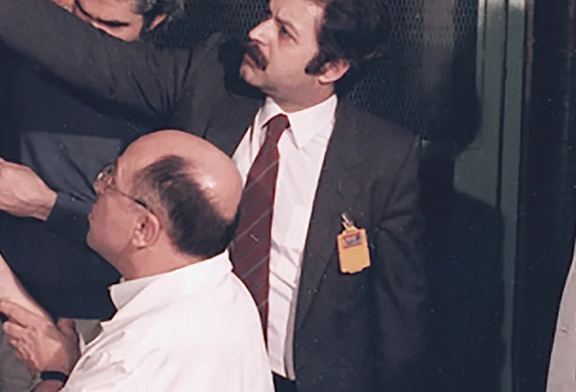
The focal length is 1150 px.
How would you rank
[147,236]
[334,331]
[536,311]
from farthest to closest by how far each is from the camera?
[536,311] → [334,331] → [147,236]

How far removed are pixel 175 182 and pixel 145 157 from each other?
0.07m

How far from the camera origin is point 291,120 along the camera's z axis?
2.62 meters

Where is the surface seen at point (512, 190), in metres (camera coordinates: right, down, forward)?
(0.51, -0.01, 2.61)

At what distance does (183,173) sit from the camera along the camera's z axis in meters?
1.76

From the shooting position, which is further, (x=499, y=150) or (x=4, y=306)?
(x=499, y=150)

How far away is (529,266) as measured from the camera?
11.8 feet

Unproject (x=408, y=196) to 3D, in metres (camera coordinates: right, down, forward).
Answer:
(0.27, 0.00, 2.58)

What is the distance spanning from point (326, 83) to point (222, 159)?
912 millimetres

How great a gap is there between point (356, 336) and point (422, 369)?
192 mm

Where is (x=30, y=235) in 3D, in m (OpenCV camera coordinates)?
(-0.60, 0.09, 2.72)

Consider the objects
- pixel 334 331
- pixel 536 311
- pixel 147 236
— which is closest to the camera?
pixel 147 236

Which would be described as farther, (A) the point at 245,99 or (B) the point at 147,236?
(A) the point at 245,99

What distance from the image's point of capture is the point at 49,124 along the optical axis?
2.66 m

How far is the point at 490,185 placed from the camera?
262cm

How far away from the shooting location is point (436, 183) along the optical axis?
8.67 feet

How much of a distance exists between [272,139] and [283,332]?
433 millimetres

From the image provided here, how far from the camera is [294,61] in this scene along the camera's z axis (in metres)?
2.65

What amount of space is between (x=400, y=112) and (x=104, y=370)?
1238mm

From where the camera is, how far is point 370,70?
266cm

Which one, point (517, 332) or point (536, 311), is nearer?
point (517, 332)

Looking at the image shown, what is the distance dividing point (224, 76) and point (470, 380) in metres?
0.91

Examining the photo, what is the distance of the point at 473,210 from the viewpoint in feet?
8.61
